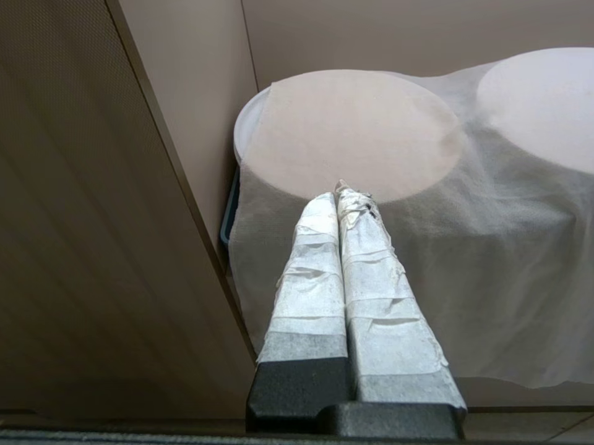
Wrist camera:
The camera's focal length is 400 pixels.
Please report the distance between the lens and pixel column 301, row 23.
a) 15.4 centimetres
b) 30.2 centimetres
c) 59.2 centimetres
c) 59.2 centimetres
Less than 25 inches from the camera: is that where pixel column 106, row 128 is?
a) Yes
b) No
a) Yes
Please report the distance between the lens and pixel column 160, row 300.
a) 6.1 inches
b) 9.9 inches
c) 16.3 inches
c) 16.3 inches
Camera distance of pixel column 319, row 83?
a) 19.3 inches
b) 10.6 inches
a) 19.3 inches
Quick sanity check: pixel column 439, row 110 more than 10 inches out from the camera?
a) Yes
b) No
a) Yes
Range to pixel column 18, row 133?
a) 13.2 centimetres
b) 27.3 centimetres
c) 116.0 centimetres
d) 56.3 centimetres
b) 27.3 centimetres
